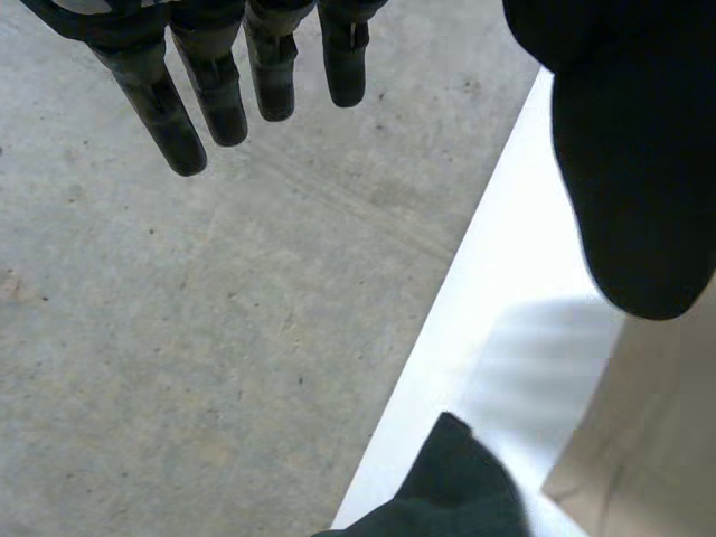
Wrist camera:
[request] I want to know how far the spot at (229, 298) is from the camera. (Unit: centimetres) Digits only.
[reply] 48.0
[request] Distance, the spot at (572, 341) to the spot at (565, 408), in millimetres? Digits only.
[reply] 39
